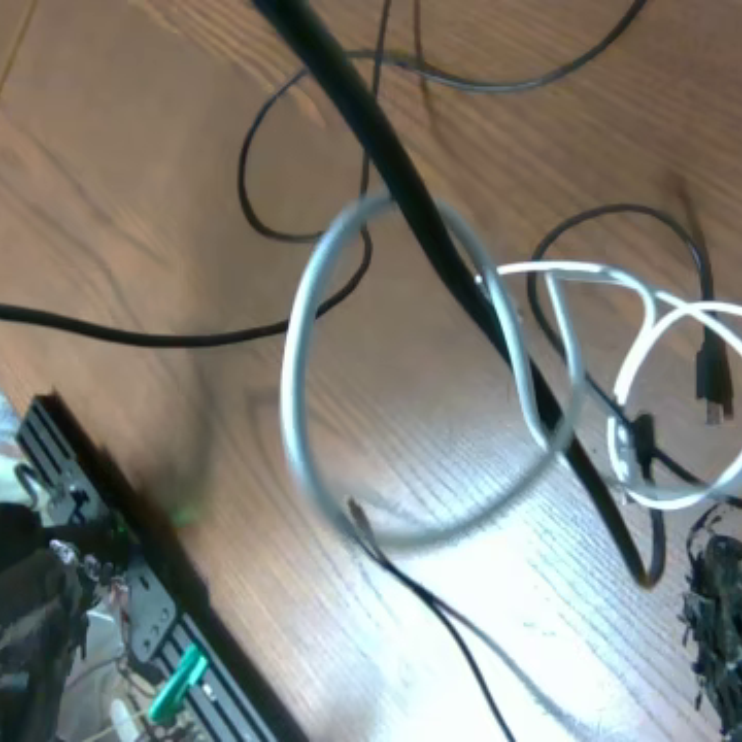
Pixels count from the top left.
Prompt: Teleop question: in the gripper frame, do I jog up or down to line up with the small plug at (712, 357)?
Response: down

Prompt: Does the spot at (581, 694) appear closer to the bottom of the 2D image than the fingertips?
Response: yes

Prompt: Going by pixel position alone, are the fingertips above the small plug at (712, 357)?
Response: no

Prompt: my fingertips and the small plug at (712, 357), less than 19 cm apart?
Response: no

